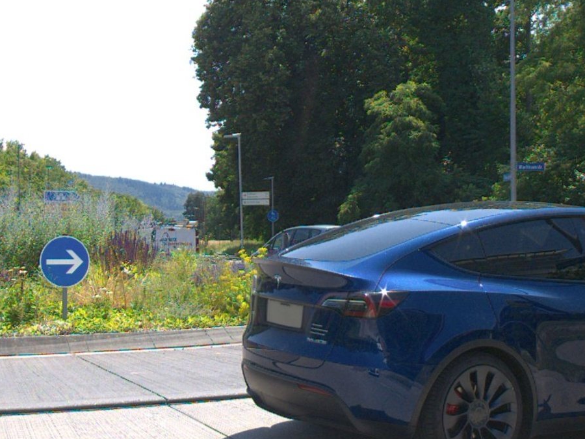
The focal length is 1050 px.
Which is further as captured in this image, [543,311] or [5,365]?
[5,365]

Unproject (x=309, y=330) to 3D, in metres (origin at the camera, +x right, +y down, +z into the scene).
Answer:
(0.10, 0.63, 6.23)

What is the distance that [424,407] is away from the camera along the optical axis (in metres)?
6.35

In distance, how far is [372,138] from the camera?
2107 inches

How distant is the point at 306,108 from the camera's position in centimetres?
6708

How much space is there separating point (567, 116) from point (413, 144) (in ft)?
28.7

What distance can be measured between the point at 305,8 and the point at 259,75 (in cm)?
463

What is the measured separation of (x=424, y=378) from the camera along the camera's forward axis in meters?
6.22

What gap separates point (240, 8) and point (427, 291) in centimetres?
5470

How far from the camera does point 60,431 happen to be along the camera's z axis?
759cm

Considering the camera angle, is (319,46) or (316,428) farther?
(319,46)

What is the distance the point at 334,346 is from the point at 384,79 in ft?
172

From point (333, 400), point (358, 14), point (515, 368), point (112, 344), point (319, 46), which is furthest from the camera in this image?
point (319, 46)

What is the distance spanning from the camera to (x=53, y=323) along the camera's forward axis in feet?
39.3

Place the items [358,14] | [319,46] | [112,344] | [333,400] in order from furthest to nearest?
[319,46] > [358,14] > [112,344] > [333,400]

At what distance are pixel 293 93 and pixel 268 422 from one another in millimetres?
54397

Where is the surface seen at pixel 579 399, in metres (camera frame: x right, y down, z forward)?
(1.85, 1.10, 6.84)

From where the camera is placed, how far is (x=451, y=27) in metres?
61.3

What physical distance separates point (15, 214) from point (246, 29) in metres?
45.0

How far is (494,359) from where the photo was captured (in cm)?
646

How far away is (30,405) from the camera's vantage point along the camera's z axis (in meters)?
8.17

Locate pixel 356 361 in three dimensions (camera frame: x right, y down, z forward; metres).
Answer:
(0.37, 0.79, 6.09)

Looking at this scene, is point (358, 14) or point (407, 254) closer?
point (407, 254)
